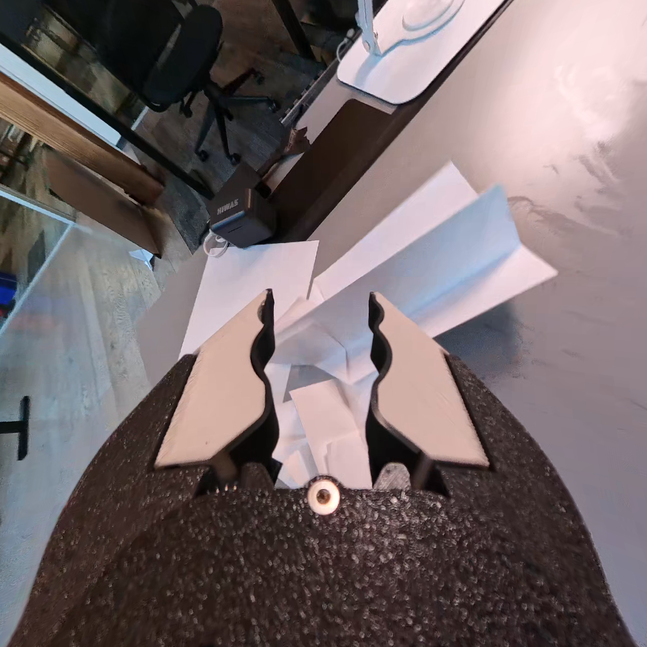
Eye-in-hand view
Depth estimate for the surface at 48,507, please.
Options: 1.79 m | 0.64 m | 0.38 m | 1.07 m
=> 1.79 m
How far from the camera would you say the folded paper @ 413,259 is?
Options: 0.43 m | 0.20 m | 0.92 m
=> 0.20 m
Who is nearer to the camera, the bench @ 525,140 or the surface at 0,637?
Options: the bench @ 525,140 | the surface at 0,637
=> the bench @ 525,140
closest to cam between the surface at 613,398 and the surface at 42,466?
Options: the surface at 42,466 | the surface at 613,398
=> the surface at 613,398
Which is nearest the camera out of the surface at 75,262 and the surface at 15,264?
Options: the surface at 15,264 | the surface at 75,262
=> the surface at 75,262
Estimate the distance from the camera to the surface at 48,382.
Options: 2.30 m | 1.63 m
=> 2.30 m
